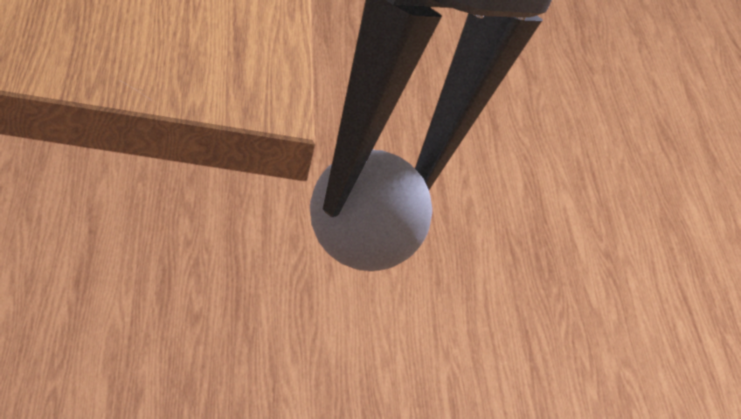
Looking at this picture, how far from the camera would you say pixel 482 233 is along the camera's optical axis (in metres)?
2.48

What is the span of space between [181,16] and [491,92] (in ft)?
1.33

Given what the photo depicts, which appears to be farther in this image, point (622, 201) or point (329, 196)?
point (622, 201)

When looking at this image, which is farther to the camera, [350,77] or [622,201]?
[622,201]

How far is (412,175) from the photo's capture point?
0.82 m

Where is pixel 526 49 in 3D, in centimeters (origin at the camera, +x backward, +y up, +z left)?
(-302.2, 26.9, -26.2)

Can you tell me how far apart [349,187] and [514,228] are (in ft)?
5.66

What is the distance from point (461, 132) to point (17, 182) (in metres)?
1.59

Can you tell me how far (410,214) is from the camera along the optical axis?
0.81 meters

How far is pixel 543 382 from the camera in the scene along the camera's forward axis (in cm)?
221.0

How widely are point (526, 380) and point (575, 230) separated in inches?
15.49

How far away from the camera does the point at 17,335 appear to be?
207.6 cm

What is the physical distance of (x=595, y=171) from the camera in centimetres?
270.4

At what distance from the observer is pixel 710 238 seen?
2601 millimetres

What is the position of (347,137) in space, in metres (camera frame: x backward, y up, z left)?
(-0.789, 0.032, 0.010)

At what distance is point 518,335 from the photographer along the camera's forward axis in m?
2.29

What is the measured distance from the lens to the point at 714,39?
3218 mm

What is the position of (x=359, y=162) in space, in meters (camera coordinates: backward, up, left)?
(-0.795, 0.021, 0.005)

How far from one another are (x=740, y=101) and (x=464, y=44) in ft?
7.42

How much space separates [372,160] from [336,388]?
131.6 cm
